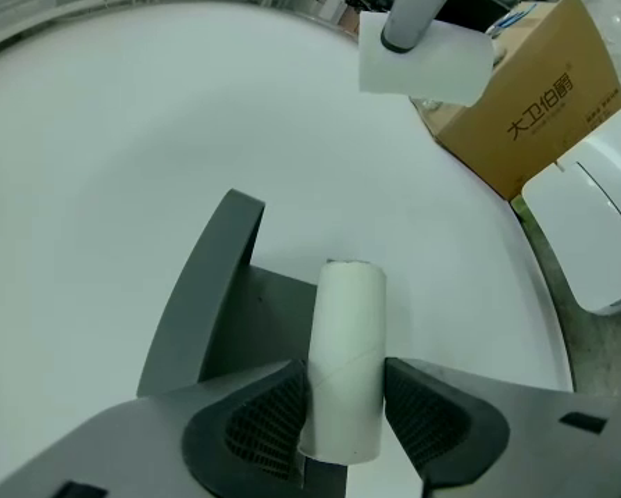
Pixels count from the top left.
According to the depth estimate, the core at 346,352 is 9.2 centimetres from the camera.
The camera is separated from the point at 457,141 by 67.1 centimetres.
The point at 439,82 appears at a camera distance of 11.9 centimetres.
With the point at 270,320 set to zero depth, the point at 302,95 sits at 26.4 centimetres.
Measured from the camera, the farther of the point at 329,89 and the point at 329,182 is the point at 329,89.
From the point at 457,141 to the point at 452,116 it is 10.6 centimetres.
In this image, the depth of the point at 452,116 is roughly 62.2 centimetres.
